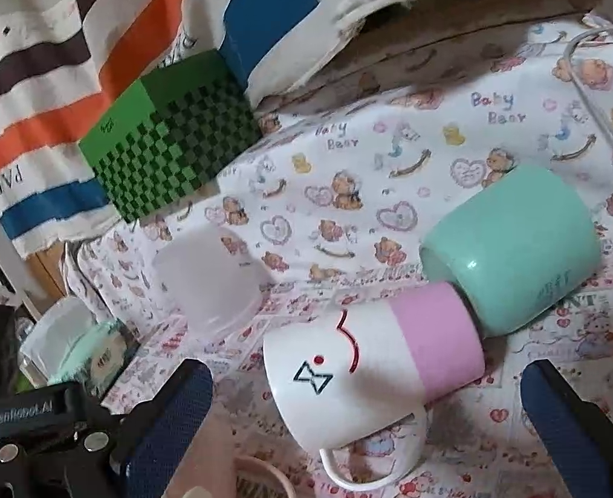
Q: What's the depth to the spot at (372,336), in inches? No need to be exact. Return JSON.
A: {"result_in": 7}
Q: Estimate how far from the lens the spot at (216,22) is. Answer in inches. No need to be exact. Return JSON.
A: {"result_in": 14}
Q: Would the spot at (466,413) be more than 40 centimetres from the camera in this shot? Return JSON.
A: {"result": false}
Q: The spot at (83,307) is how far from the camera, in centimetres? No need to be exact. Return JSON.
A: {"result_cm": 47}
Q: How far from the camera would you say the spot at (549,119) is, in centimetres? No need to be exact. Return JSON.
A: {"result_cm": 21}
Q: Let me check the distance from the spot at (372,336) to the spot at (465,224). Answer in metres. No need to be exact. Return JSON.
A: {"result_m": 0.08}
